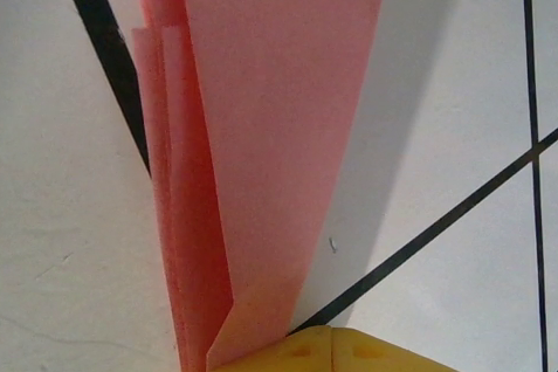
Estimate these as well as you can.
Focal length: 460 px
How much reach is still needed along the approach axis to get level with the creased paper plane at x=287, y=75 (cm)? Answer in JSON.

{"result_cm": 0.6}

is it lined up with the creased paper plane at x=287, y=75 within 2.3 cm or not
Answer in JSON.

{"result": false}

